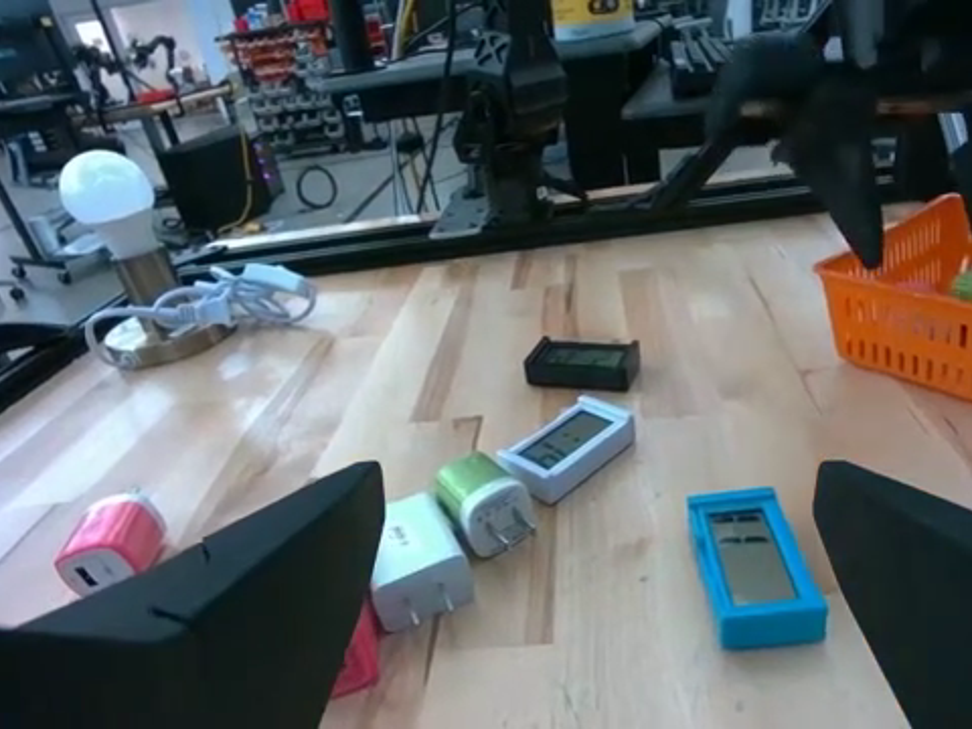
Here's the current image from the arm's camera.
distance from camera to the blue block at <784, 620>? 211 mm
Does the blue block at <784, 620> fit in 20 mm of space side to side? No
